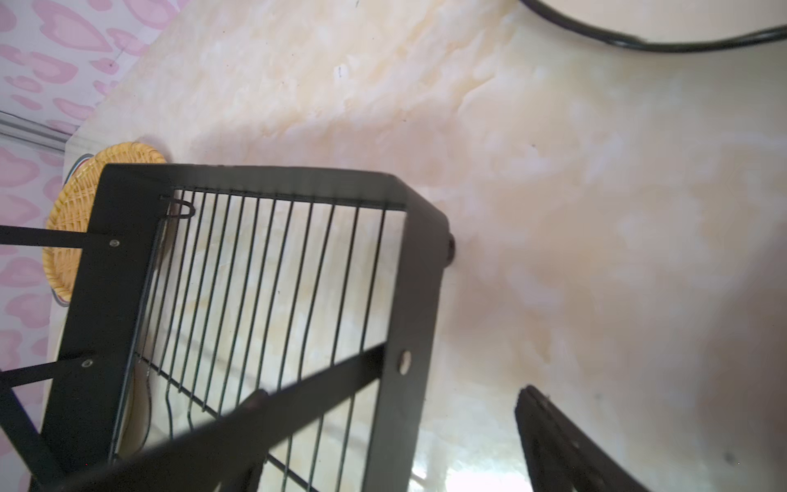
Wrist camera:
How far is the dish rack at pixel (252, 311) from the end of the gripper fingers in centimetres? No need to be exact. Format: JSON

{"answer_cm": 17}

